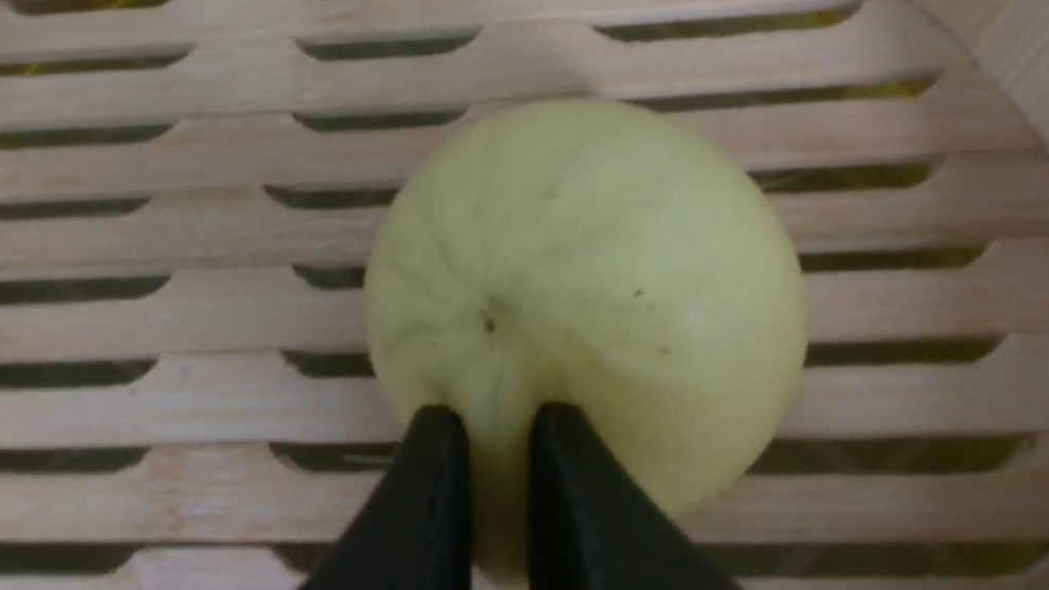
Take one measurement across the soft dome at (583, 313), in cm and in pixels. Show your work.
Physical size ≈ 5.4 cm
Opposite edges: (475, 123), (694, 508)
Size in the image = √((694 - 475)² + (508 - 123)²) = 443 px
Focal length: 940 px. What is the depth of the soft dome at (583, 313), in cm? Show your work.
Depth = focal length · physical size / size in the image = 940 · 5.4 / 443 = 11.5 cm
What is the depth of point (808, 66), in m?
0.154
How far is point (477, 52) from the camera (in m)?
0.162
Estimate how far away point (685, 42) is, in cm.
15.9
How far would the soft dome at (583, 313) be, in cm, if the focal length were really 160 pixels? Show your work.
Depth = focal length · physical size / size in the image = 160 · 5.4 / 443 = 2.0 cm
